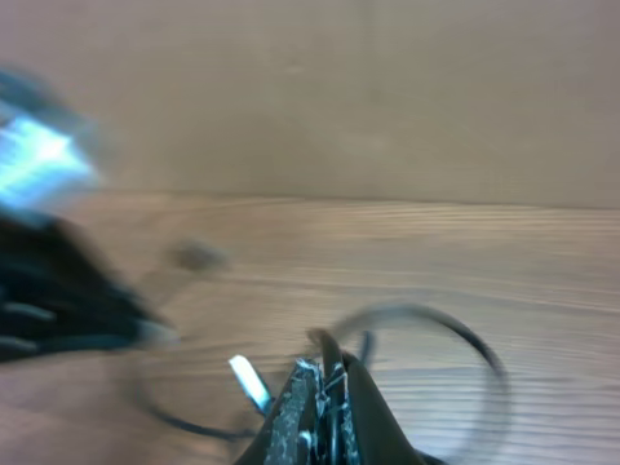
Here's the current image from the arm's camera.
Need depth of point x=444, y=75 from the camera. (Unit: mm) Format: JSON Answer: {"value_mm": 478}
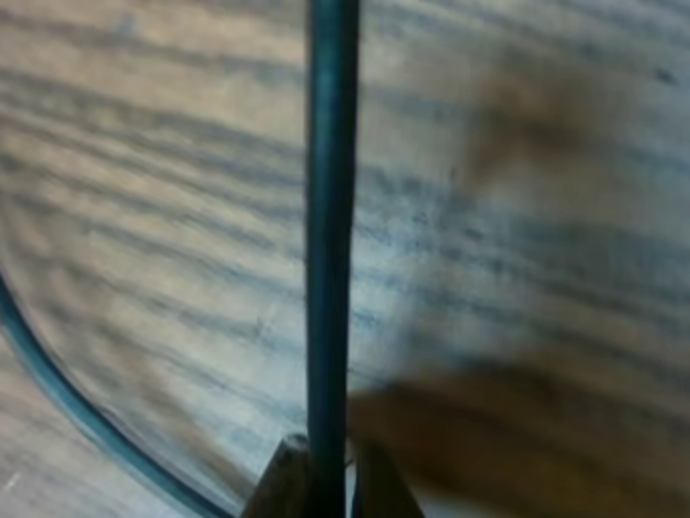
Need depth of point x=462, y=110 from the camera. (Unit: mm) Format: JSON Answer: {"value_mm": 98}
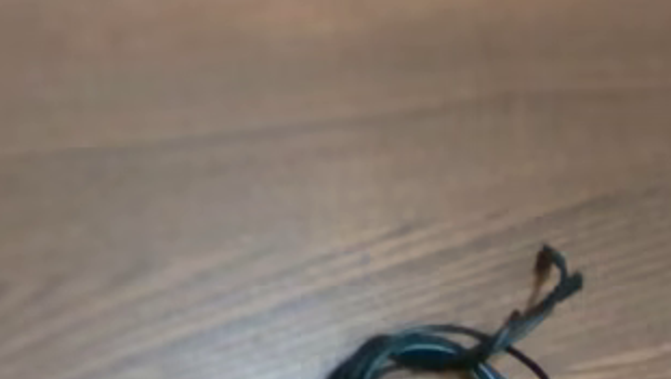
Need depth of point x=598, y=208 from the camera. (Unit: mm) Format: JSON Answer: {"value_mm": 526}
